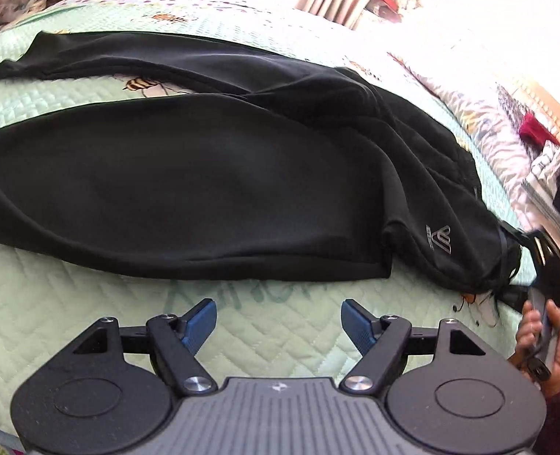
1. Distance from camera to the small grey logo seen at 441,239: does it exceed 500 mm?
nope
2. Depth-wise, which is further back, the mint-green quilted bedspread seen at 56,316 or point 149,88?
From the camera's viewpoint, the farther of the mint-green quilted bedspread seen at 56,316 and point 149,88 is point 149,88.
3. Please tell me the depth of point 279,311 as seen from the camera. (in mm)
Relative to the camera, point 279,311 sits at a depth of 192 mm.
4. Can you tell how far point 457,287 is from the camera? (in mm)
The distance between the lens and point 457,287 is 255 mm.
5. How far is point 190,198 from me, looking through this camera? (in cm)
Point 190,198 is at a depth of 19.8 cm.
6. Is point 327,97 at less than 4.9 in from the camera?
nope
